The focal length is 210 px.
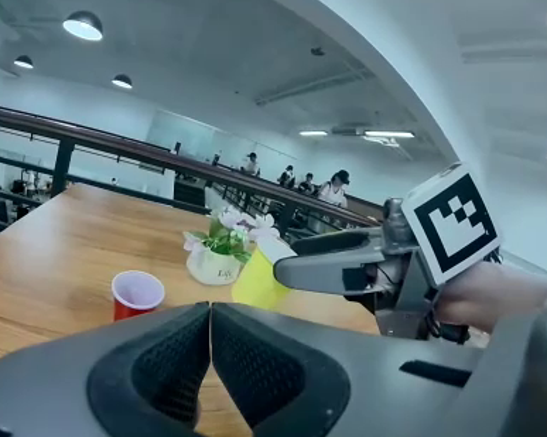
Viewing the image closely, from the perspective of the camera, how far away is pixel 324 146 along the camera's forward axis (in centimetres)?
652.6

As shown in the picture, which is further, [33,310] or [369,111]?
[369,111]

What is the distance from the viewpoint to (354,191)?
19.560ft

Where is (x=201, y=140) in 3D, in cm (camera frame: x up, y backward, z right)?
(220.6, -550.0, -194.8)

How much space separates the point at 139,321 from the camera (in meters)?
0.075

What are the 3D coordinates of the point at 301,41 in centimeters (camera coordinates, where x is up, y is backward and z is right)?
(294.3, -305.9, 66.6)

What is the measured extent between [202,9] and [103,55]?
303.1cm

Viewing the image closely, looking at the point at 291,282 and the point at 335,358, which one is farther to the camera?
the point at 291,282

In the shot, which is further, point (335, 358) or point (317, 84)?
point (317, 84)

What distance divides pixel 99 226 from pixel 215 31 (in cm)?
428.9

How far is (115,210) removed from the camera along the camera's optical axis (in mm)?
576

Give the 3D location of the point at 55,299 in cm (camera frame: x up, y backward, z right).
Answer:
(-13.3, -20.2, -30.9)

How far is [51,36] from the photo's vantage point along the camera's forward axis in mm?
2024

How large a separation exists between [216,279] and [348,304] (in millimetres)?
452

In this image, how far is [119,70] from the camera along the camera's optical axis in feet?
11.634

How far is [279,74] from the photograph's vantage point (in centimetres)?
426.3

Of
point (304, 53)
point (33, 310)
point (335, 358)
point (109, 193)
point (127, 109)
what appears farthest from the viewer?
point (127, 109)

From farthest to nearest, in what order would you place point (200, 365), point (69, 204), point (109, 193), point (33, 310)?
point (109, 193) > point (69, 204) > point (33, 310) > point (200, 365)

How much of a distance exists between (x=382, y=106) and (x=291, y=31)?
2.626m

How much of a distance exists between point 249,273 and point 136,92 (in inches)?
238.17

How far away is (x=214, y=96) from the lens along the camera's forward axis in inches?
198.52

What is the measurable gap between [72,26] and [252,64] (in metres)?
3.552

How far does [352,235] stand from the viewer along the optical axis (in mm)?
257
